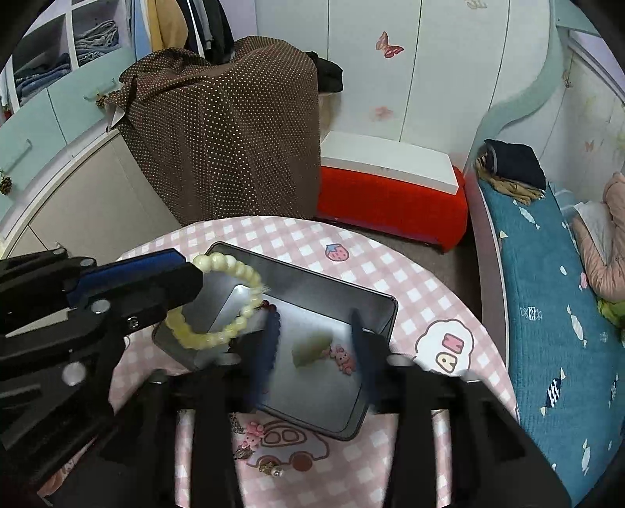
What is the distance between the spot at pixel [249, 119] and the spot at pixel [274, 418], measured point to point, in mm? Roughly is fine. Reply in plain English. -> Taking depth into account, the spot at pixel [249, 119] and the spot at pixel [274, 418] are 602 millimeters apart.
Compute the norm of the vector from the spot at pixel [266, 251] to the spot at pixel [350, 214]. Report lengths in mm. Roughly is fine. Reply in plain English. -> A straight line from the spot at pixel [266, 251] to the spot at pixel [350, 214] would be 882 millimeters long.
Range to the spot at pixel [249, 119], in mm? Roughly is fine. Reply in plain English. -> The spot at pixel [249, 119] is at a depth of 519 millimeters.
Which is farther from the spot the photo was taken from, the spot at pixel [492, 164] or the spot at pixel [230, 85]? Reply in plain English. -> Out of the spot at pixel [492, 164] and the spot at pixel [230, 85], the one further from the camera is the spot at pixel [492, 164].
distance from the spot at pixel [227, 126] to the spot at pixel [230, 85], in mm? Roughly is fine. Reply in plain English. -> The distance of the spot at pixel [227, 126] from the spot at pixel [230, 85] is about 104 millimeters.
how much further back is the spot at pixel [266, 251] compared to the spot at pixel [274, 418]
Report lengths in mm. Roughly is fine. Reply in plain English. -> The distance from the camera to the spot at pixel [266, 251] exceeds that to the spot at pixel [274, 418] by 105 millimeters.
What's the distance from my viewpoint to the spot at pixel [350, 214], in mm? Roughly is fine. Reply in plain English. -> The z-distance from the camera to the spot at pixel [350, 214] is 1097 millimeters.
